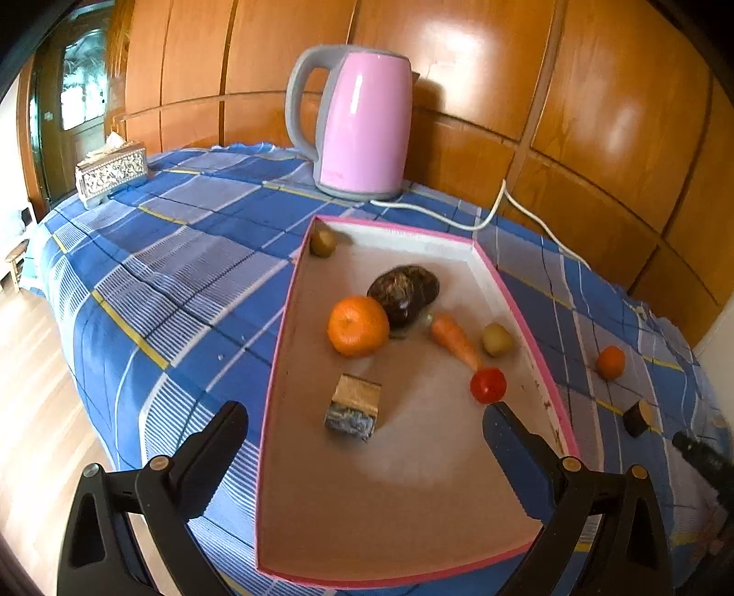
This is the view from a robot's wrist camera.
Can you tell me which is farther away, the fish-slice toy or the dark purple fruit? dark purple fruit
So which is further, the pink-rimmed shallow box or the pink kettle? pink kettle
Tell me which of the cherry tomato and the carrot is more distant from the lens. carrot
